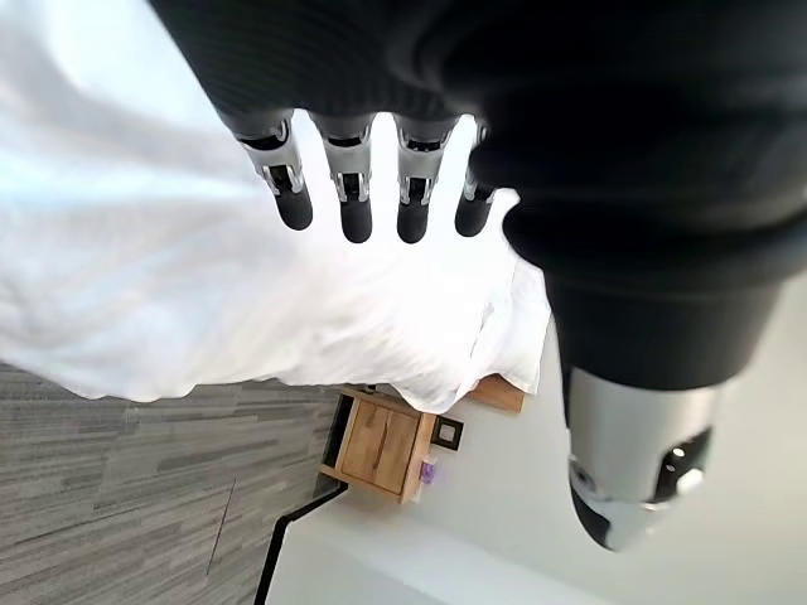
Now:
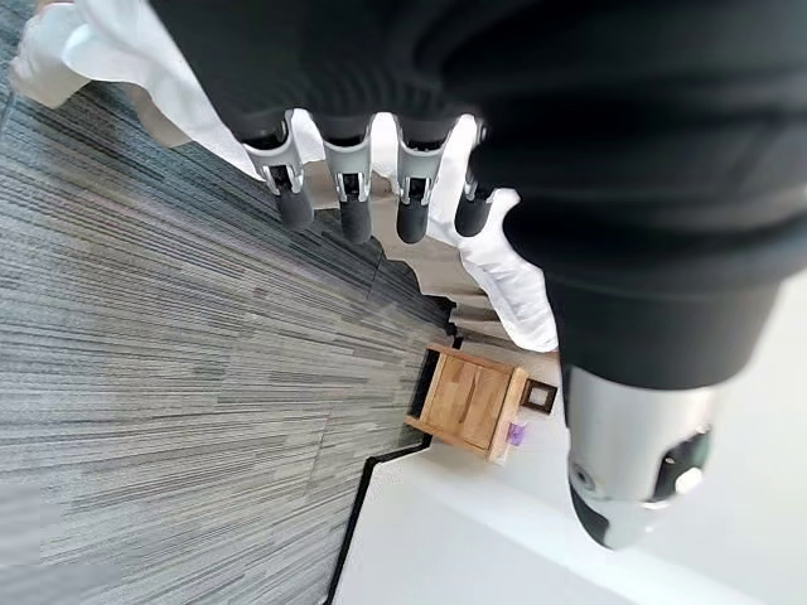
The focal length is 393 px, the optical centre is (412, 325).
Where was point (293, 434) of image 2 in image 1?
[189, 518]
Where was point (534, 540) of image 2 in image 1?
[444, 583]
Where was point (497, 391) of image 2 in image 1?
[407, 434]
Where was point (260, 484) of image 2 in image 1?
[152, 579]
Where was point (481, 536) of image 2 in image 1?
[395, 586]
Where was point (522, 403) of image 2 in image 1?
[433, 440]
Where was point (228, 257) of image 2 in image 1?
hidden
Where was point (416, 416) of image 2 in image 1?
[331, 464]
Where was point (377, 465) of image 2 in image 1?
[289, 524]
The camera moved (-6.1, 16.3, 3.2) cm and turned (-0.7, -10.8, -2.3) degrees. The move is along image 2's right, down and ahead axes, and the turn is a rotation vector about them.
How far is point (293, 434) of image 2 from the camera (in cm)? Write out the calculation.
Match in image 1: (189, 518)
Lens distortion: small
Without the rotation = (189, 518) rotated by (0.7, 10.8, 2.3) degrees = (273, 490)
Disparity in y = 490 − 434 = 56 px
Pixels from centre = 490 − 325 = 165 px
Depth = (focal length × move down − pixels from centre × move ahead) ÷ disparity = (393 × 16.3 − 165 × 3.2) ÷ 56 = (6405.9 − 528) ÷ 56 = 5877.9 ÷ 56 = 105.0 cm
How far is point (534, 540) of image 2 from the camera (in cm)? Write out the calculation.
Match in image 1: (444, 583)
Lens distortion: small
Without the rotation = (444, 583) rotated by (0.7, 10.8, 2.3) degrees = (509, 587)
Disparity in y = 587 − 540 = 47 px
Pixels from centre = 587 − 325 = 262 px
Depth = (focal length × move down − pixels from centre × move ahead) ÷ disparity = (393 × 16.3 − 262 × 3.2) ÷ 47 = (6405.9 − 838.4) ÷ 47 = 5567.5 ÷ 47 = 118.5 cm
